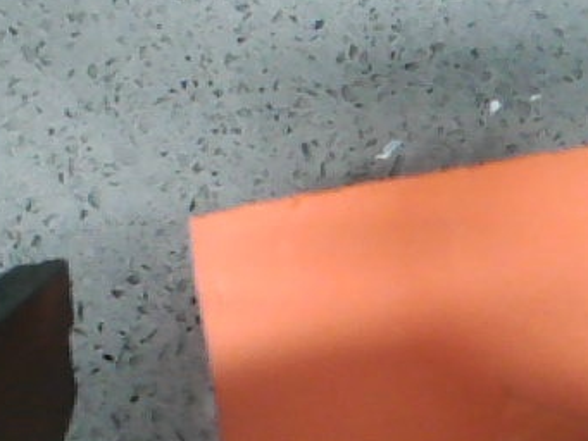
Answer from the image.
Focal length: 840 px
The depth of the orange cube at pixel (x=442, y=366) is 0.109 m.
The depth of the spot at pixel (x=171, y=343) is 0.172 m.
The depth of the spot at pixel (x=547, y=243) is 0.112 m.
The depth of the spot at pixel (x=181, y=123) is 0.180 m.
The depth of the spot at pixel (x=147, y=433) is 0.169 m.
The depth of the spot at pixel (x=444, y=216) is 0.113 m.
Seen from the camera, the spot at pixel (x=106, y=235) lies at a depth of 0.176 m.
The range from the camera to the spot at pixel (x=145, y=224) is 0.176 m.
